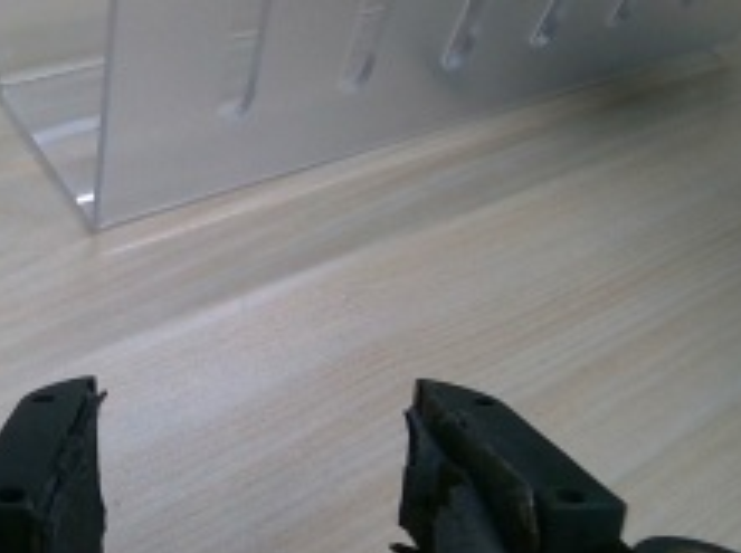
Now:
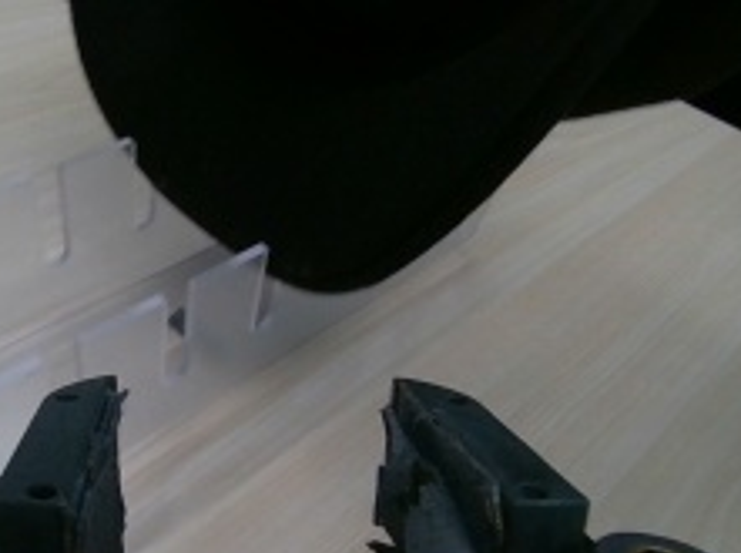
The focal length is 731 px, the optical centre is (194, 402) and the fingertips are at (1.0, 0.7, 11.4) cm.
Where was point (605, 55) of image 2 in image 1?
out of view
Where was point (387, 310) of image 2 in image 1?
[637, 89]
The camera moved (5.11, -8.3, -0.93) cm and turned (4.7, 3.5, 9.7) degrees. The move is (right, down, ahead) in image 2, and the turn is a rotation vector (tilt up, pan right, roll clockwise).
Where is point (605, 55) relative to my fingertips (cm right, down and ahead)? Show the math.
In image 1: out of view, so can't triangulate
Depth by eye ≈ 13.9 cm
Right of the camera = (x - centre x) · depth / focal length = (605 - 194) · 13.9 / 731 = 7.8 cm
Down from the camera = (y - centre y) · depth / focal length = (55 - 402) · 13.9 / 731 = -6.6 cm
From the fingertips = (right, down, depth) - fingertips = (7.8, -6.6, 13.9) - (1.0, 0.7, 11.4) = (6.8, -7.3, 2.5) cm
Between the fingers? no
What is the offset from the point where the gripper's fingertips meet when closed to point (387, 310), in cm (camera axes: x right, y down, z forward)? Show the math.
In image 1: (637, 89)
Lens distortion: small
With the camera's turn undone = (637, 89) rotated by (-4.7, -3.5, -9.7) degrees = (515, 105)
Parallax in y = 105 - 310 = -205 px
Pixels from centre = 105 - 402 = -297 px
Depth = (focal length · move down - pixels from centre · move ahead) / parallax = (731 · (-8.3) - (-297) · (-0.93)) / (-205) = (-6067.3 - 276.21) / (-205) = -6343.51 / (-205) = 30.9 cm
Right of the camera = (x - centre x) · depth / focal length = (387 - 194) · 30.9 / 731 = 8.2 cm
Down from the camera = (y - centre y) · depth / focal length = (310 - 402) · 30.9 / 731 = -3.9 cm
From the fingertips = (right, down, depth) - fingertips = (8.2, -3.9, 30.9) - (1.0, 0.7, 11.4) = (7.2, -4.6, 19.5) cm
Between the fingers? no
